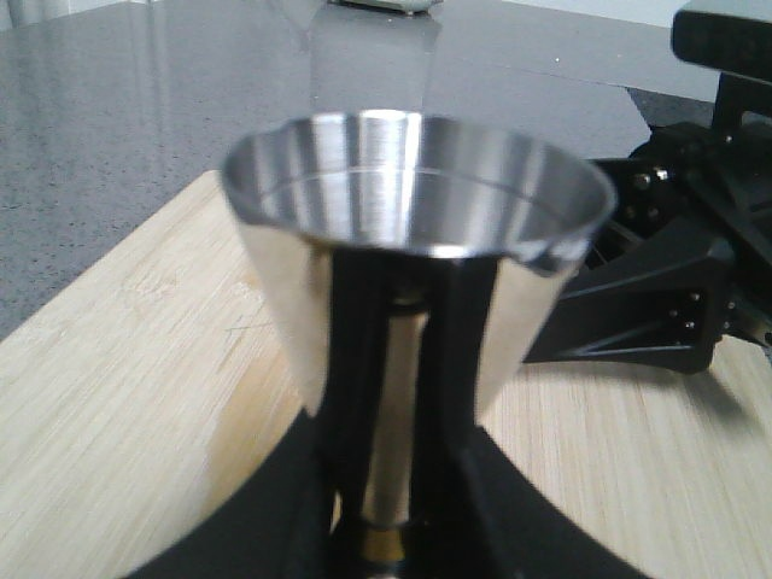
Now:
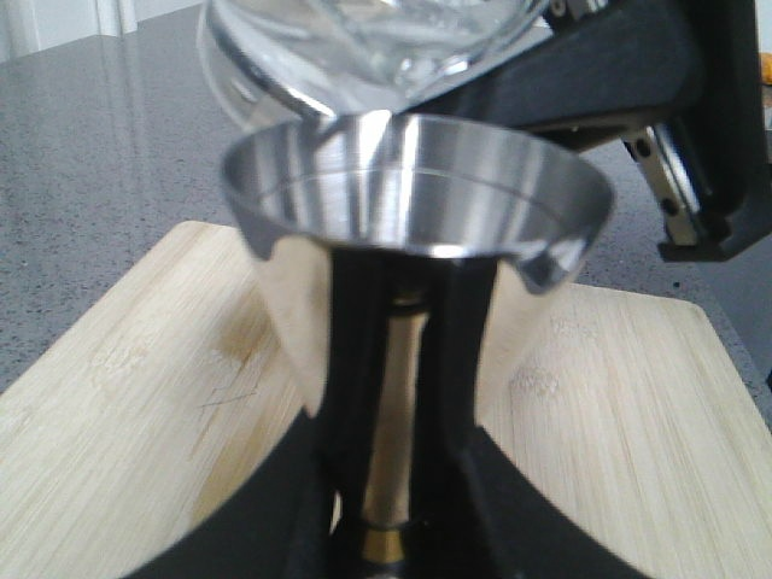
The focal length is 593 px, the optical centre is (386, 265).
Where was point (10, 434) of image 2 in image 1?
[47, 343]
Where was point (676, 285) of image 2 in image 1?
hidden
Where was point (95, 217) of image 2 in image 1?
[125, 166]
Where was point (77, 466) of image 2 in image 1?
[112, 373]
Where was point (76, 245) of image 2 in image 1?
[107, 189]
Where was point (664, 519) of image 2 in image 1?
[671, 450]
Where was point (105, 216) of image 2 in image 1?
[134, 165]
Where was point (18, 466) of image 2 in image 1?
[56, 370]
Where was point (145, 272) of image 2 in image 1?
[174, 212]
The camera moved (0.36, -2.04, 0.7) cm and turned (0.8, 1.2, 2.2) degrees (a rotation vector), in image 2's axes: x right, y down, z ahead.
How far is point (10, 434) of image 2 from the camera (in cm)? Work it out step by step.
Match in image 1: (47, 343)
Lens distortion: small
Corrected for the turn = (47, 343) rotated by (-0.8, -1.2, -2.2) degrees = (33, 366)
Shift in y = 366 - 434 = -68 px
Pixels from centre = 366 - 265 = 101 px
Depth = (focal length * move down - pixels from centre * move ahead) / shift = (593 * (-2.04) - 101 * 0.7) / (-68) = (-1209.72 - 70.7) / (-68) = -1280.42 / (-68) = 18.8 cm
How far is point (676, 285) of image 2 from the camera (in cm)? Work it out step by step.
Match in image 1: hidden, so can't triangulate
Estimated depth ≈ 35.7 cm
